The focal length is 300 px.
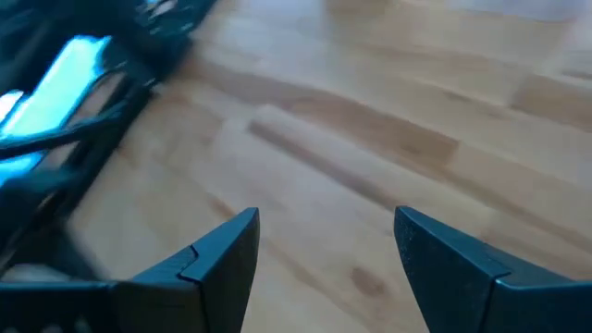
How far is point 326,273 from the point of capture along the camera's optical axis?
28.2 centimetres

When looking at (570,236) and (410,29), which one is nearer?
(570,236)

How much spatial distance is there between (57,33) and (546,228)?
0.580 m

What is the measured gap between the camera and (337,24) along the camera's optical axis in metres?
0.385

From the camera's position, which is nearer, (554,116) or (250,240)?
(250,240)

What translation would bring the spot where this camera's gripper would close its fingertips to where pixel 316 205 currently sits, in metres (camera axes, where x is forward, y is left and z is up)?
(0.201, -0.006, -0.021)

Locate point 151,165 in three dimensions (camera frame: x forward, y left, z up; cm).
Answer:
(44.4, 22.3, 0.4)

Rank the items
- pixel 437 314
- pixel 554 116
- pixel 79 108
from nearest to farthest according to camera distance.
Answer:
pixel 437 314 → pixel 554 116 → pixel 79 108

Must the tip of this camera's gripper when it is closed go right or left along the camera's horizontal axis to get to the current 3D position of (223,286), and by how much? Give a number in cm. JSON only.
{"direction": "left", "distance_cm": 2.9}

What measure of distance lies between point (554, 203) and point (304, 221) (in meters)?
0.210

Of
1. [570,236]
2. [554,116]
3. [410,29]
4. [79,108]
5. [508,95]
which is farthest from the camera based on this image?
[79,108]

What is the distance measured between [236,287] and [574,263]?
0.254 metres

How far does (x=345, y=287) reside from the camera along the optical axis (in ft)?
0.889

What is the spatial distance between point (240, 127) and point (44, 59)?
0.294 m

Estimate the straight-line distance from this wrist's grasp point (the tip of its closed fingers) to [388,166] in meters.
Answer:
0.199

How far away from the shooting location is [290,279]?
0.294 metres

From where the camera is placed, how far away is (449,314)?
0.074 m

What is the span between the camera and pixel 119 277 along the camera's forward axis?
15.50 inches

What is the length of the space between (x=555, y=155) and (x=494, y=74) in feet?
0.302

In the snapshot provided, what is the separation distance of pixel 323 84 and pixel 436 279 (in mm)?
310

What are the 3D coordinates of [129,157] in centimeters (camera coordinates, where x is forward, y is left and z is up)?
(47.2, 27.1, 1.6)

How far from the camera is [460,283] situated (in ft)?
0.226

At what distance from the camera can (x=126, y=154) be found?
1.570ft

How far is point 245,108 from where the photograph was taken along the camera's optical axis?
0.401 m

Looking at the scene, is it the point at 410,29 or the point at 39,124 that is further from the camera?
the point at 39,124

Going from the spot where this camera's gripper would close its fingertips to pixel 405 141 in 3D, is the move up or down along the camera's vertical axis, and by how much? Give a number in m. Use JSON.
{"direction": "up", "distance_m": 0.044}

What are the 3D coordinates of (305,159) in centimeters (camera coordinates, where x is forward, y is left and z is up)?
(33.5, -0.5, 0.9)
